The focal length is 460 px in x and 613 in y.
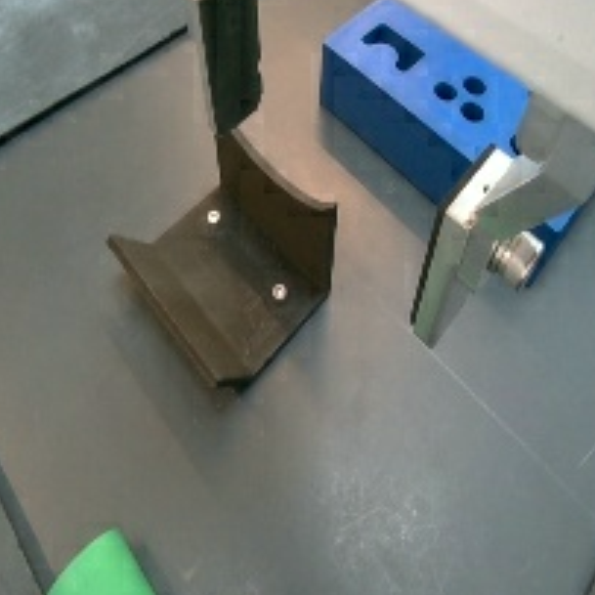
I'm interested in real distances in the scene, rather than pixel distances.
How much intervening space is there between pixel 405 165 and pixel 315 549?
9.64 inches

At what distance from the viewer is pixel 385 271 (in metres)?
0.355

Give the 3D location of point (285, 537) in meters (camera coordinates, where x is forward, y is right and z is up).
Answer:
(0.271, -0.007, -0.106)

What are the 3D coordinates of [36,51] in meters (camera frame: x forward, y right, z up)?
(0.417, -0.240, 0.170)

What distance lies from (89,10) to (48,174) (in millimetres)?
136

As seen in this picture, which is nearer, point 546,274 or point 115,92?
point 546,274

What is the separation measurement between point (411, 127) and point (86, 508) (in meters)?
0.310

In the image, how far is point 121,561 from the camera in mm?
242

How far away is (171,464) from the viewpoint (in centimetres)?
28.9

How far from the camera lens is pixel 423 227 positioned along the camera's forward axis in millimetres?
375

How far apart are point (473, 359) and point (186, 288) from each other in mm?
211

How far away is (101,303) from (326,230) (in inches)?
6.87

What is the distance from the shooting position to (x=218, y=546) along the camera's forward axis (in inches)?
10.58

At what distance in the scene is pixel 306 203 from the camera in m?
0.301

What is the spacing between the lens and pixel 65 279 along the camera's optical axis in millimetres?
349

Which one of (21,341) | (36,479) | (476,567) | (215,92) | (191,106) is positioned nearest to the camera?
(215,92)

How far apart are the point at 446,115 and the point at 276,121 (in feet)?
0.511

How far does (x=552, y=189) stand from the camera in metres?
0.088

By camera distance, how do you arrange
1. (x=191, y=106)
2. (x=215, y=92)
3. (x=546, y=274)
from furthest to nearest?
(x=191, y=106), (x=546, y=274), (x=215, y=92)

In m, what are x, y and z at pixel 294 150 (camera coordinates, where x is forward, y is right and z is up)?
(0.413, -0.002, 0.100)

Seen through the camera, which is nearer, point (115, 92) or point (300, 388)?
point (300, 388)

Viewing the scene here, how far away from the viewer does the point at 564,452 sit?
0.293m

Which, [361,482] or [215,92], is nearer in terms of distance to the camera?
[215,92]
